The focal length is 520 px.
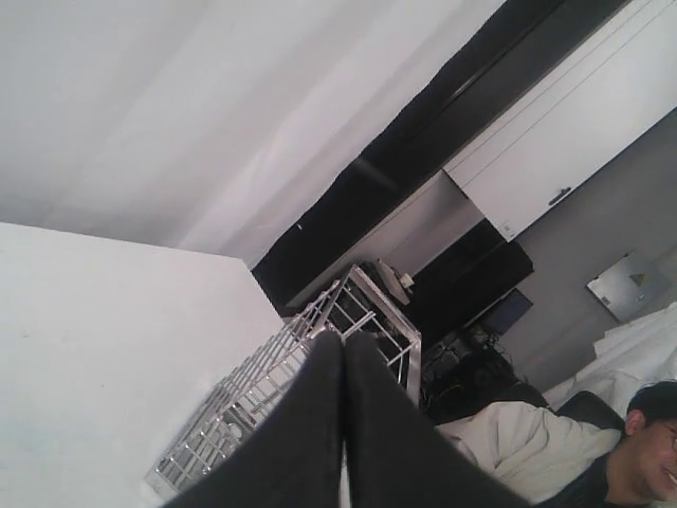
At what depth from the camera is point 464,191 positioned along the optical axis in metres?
2.410

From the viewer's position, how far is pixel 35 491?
34.5 centimetres

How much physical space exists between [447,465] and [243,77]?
575mm

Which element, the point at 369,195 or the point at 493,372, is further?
the point at 493,372

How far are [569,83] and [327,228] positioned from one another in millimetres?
1212

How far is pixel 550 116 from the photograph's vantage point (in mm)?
2314

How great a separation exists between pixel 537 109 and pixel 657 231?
1.875 m

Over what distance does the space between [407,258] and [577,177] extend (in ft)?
3.355

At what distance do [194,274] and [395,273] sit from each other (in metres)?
2.117

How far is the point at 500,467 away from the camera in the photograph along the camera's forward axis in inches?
42.59

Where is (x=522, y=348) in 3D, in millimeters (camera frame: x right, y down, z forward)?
(1284, 823, 3649)

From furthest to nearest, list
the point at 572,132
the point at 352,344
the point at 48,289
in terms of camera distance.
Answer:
the point at 572,132
the point at 48,289
the point at 352,344

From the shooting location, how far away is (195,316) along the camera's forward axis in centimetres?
63.9

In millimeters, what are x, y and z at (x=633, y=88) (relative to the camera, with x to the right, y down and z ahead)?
(1320, -635, 2352)

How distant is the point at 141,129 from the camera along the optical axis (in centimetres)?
56.3

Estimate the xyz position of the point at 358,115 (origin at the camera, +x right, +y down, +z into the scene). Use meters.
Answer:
(0.031, -0.175, 0.797)

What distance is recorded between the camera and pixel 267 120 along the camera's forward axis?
0.675m

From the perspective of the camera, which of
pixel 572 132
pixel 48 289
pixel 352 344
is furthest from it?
pixel 572 132

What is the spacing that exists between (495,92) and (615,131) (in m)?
0.697

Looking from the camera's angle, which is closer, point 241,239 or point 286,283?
point 241,239

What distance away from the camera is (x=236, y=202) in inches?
30.83

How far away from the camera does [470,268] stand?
11.408 ft
